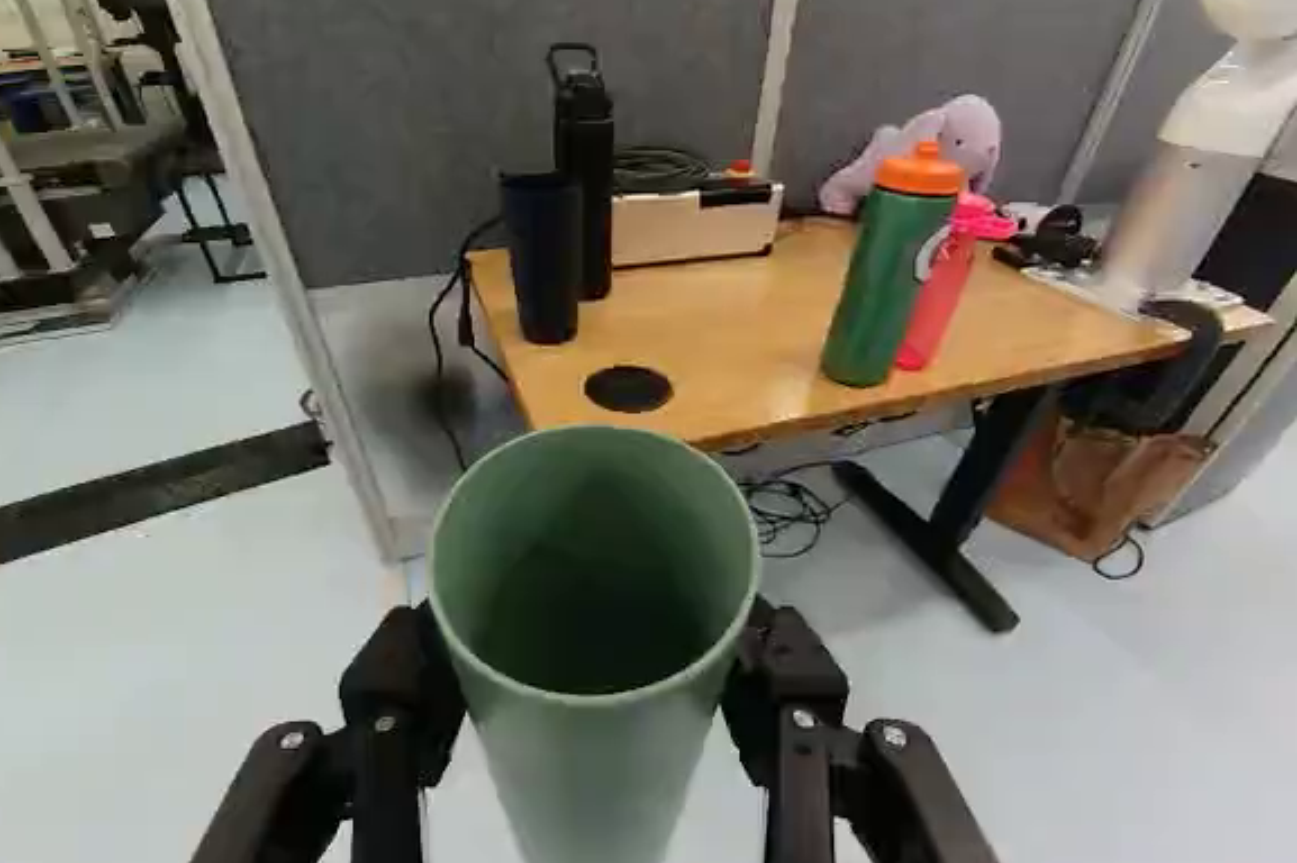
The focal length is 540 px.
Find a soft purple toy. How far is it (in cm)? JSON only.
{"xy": [965, 126], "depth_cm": 82.8}
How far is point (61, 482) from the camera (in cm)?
153.7
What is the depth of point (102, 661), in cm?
109.3
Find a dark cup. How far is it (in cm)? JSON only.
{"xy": [540, 201], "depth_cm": 53.3}
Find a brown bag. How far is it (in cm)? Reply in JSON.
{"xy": [1080, 486], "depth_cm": 126.0}
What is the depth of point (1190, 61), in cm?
111.7
